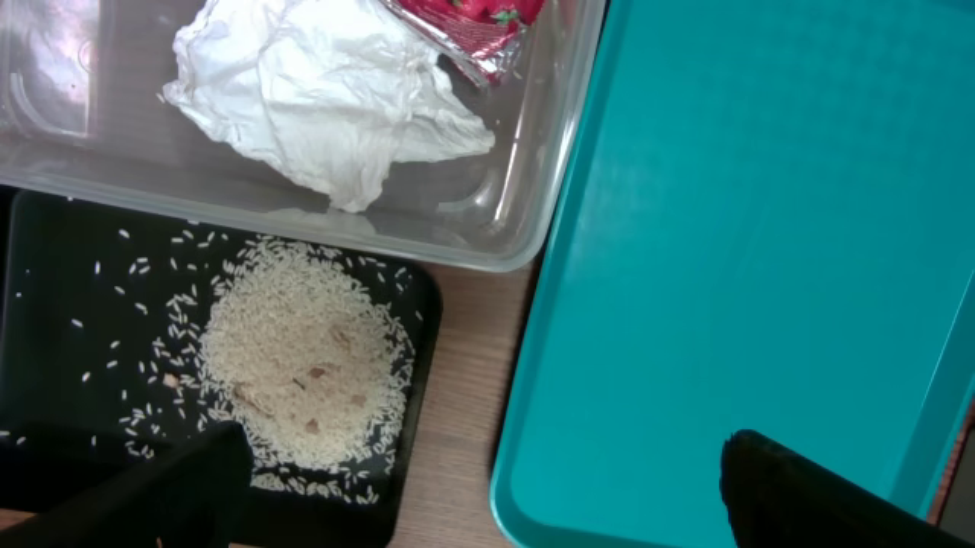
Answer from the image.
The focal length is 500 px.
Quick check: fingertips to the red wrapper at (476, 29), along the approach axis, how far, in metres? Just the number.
0.216
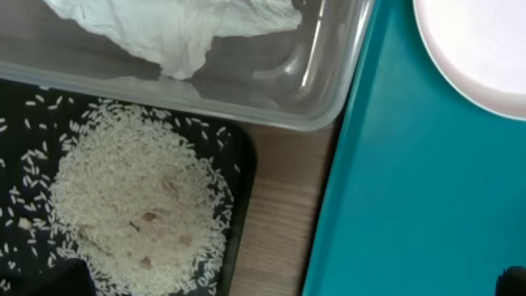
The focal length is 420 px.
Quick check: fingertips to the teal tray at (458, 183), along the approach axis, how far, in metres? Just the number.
0.204
